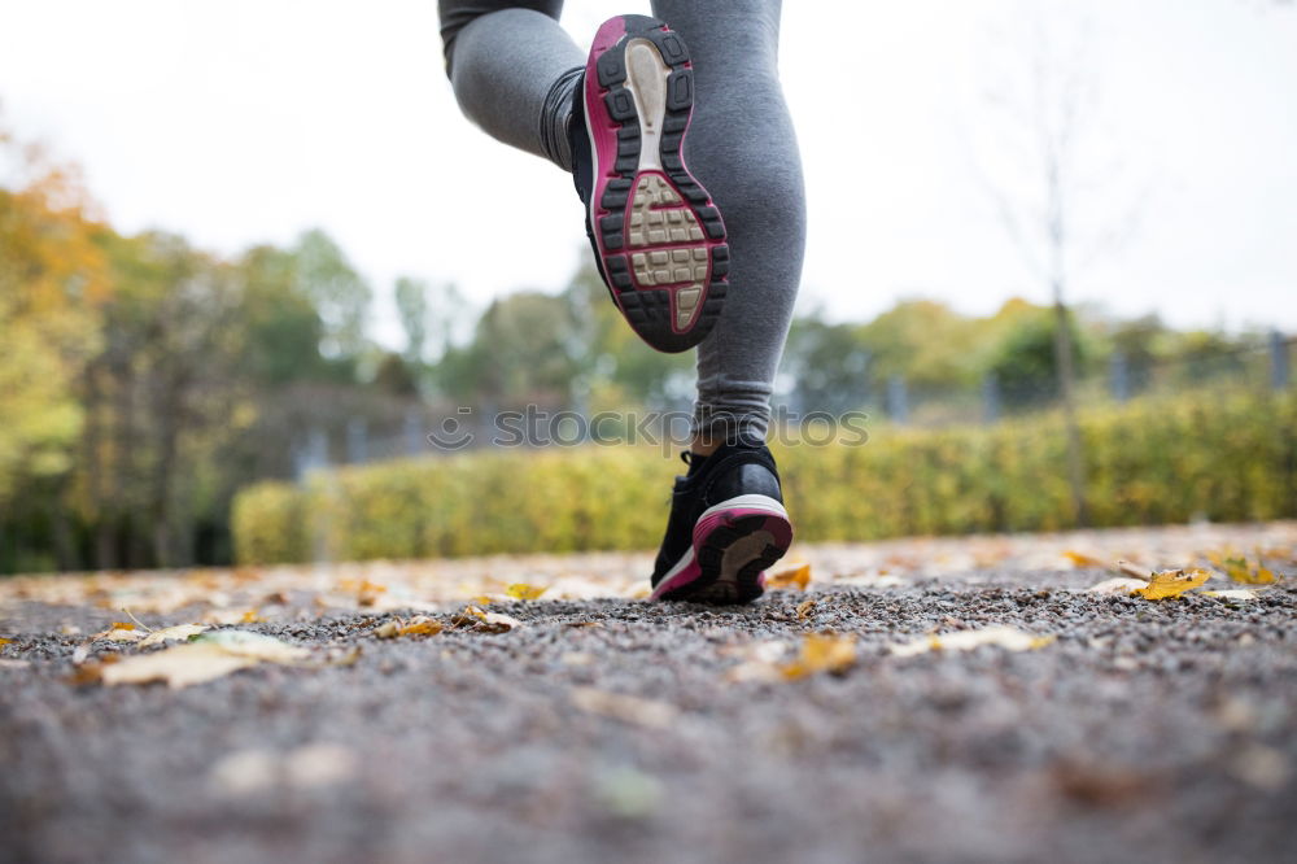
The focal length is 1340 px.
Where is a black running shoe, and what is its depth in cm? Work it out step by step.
Pixel: (646, 184)
Endpoints: (618, 16), (675, 350)
Apparent span = √((675 − 618)² + (350 − 16)²) = 339 px
Physical span ≈ 23.8 cm
Depth = focal length × physical span / apparent span = 1340 × 23.8 / 339 = 94.1 cm
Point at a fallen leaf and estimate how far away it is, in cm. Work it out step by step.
Pixel: (200, 659)
Endpoints: (88, 675), (304, 649)
Apparent span = √((304 − 88)² + (675 − 649)²) = 218 px
Physical span ≈ 12.8 cm
Depth = focal length × physical span / apparent span = 1340 × 12.8 / 218 = 78.7 cm
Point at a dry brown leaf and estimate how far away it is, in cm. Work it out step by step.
Pixel: (974, 641)
Endpoints: (891, 646), (1056, 636)
Apparent span = √((1056 − 891)² + (646 − 636)²) = 165 px
Physical span ≈ 10.3 cm
Depth = focal length × physical span / apparent span = 1340 × 10.3 / 165 = 83.6 cm
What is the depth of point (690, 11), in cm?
103.0
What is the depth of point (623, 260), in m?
0.94
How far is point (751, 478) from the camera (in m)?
1.03
